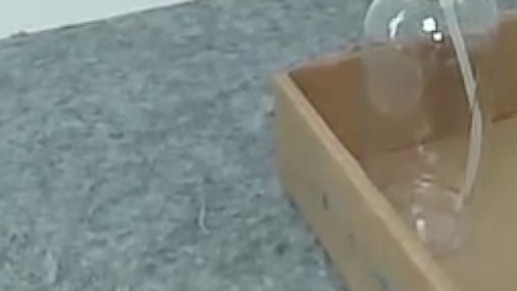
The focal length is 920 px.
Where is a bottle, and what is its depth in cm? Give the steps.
Position in the image: (432, 19)
Edges: (364, 23), (494, 36)
Apparent size = sqrt((494 - 364)^2 + (36 - 23)^2) = 131 px
Real size: about 3.9 cm
Depth = focal length * real size / apparent size = 920 * 3.9 / 131 = 27.4 cm
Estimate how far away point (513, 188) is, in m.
0.350
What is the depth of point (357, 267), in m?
0.305
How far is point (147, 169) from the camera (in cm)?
38.3
